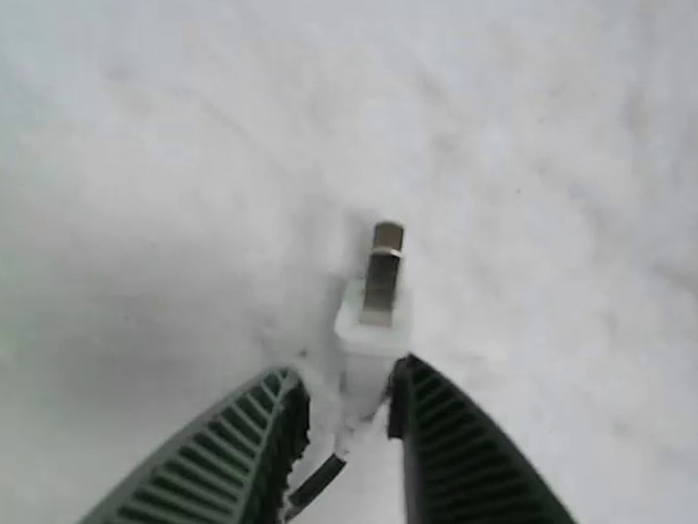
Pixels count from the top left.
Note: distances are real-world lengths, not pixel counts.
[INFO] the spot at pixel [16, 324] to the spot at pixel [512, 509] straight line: 11.4 cm.
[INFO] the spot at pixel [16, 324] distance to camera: 13.4 cm.
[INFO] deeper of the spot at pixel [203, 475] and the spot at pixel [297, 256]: The spot at pixel [297, 256].
